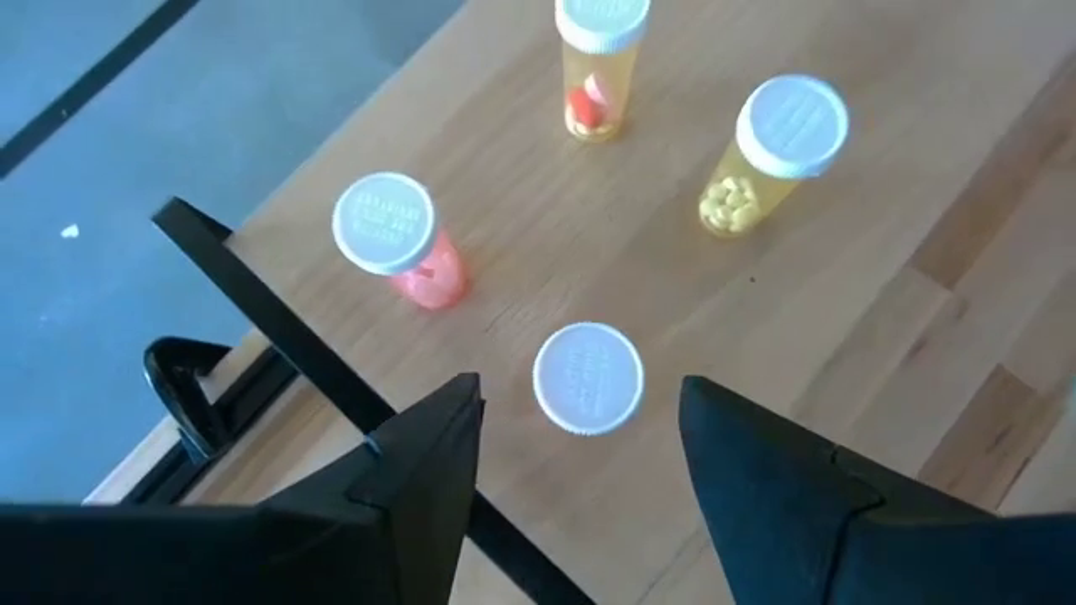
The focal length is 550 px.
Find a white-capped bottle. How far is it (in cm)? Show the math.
Position in the image: (589, 378)
Endpoints: (559, 329), (618, 427)
Size in the image = sqrt((618 - 559)**2 + (427 - 329)**2) = 114 px
Physical size ~ 2.7 cm
Distance = focal length * physical size / size in the image = 550 * 2.7 / 114 = 13.0 cm
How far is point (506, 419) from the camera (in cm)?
18.7
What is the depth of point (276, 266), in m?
0.202
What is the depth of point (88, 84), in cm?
135.0
